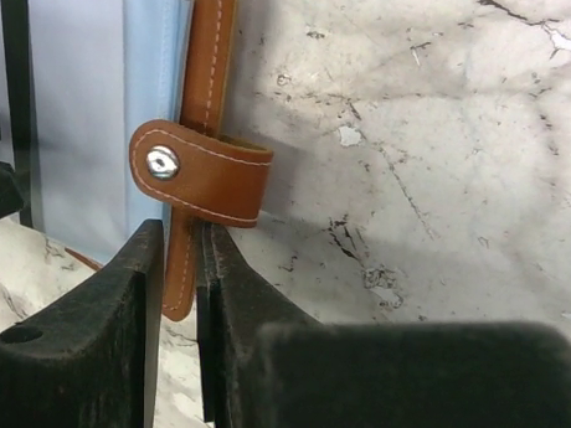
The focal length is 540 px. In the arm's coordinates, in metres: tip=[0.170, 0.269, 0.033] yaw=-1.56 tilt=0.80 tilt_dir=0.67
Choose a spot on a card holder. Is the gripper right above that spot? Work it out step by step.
Card holder: at (215, 190)
Spot straight below the gripper: (221, 208)
Gap right in the picture: about 0.011 m
Gap up in the picture: about 0.014 m
Picture right, in the arm's axes = (cos(yaw), sin(yaw)) = (cos(-1.56), sin(-1.56)) = (0.011, -1.000)
Picture up, in the arm's axes = (-sin(yaw), cos(yaw)) = (1.000, 0.011)
Move = gap right * picture right + gap up * picture up = 0.011 * (0.011, -1.000) + 0.014 * (1.000, 0.011) = (0.014, -0.011) m
New position = tip + move = (0.170, 0.269) + (0.014, -0.011) = (0.184, 0.258) m
Distance to move = sqrt(0.014^2 + (-0.011)^2) = 0.018 m
Lined up (within 0.02 m)? 0.018 < 0.02, so yes
